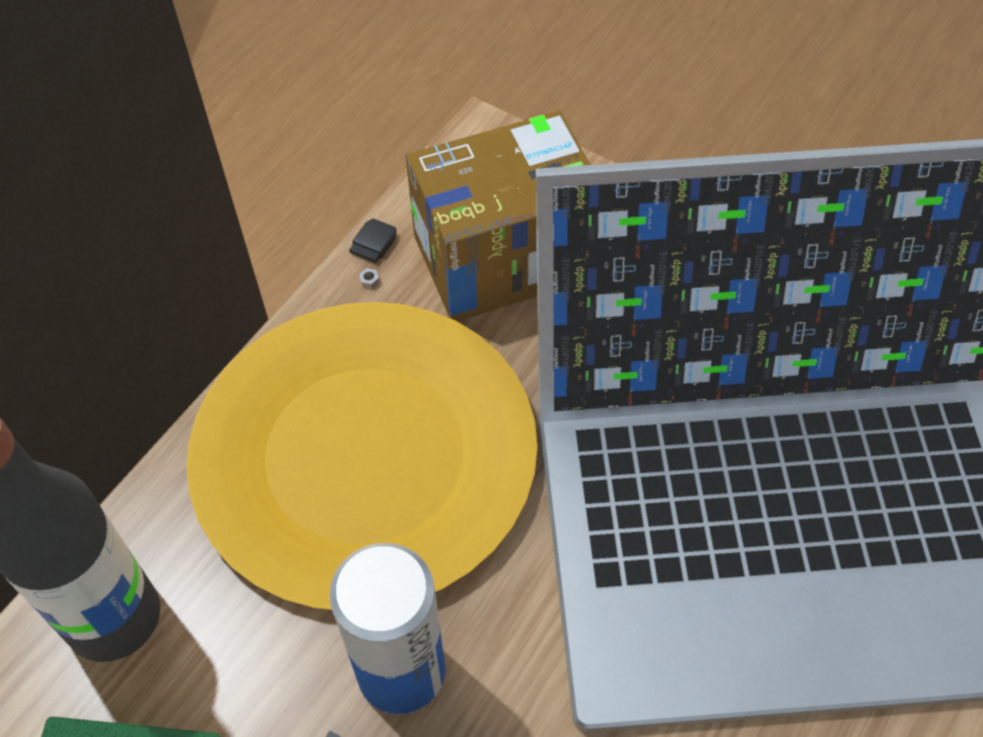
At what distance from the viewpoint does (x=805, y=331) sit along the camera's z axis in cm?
75.4

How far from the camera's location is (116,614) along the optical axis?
675 millimetres

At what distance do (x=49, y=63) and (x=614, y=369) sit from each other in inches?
24.08

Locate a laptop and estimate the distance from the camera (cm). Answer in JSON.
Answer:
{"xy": [764, 431], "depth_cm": 78.1}

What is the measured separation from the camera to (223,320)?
1.50 meters

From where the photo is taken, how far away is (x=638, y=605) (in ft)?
2.36

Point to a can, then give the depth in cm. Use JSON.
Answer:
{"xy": [390, 626], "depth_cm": 58.6}

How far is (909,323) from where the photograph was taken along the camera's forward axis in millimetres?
755

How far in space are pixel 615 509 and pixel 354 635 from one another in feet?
0.74

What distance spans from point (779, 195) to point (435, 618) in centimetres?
31.2

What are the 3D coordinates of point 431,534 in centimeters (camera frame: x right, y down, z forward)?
(-3.8, 10.6, 74.9)

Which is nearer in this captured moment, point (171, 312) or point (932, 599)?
point (932, 599)

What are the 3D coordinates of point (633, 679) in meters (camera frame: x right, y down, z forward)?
(0.083, 0.183, 0.694)

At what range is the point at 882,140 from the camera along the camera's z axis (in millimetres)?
2105

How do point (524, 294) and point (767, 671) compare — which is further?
point (524, 294)

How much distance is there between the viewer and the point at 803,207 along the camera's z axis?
69.4cm

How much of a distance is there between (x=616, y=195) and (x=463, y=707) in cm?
31.4

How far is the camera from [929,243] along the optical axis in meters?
0.72

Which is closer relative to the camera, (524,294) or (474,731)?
(474,731)
